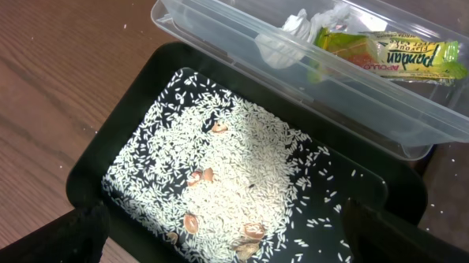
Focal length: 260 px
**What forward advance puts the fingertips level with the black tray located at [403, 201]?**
Around 9.5 cm to go.

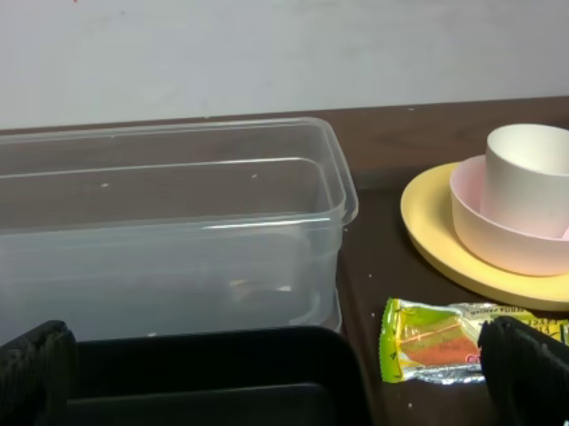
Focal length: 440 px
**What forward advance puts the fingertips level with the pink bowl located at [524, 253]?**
Around 18.1 cm to go.

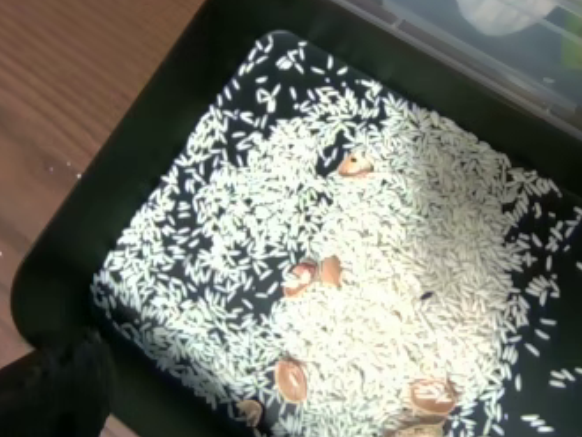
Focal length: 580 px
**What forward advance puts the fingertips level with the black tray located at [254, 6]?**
Around 20.5 cm to go.

